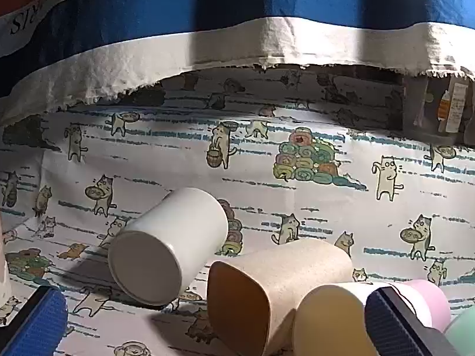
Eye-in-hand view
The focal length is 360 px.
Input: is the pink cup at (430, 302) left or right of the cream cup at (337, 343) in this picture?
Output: right
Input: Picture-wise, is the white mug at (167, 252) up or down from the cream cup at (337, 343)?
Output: up
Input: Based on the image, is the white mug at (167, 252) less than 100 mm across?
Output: Yes.
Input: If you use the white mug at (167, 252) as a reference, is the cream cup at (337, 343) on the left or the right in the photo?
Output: right
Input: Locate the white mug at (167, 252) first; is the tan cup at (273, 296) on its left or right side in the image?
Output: right
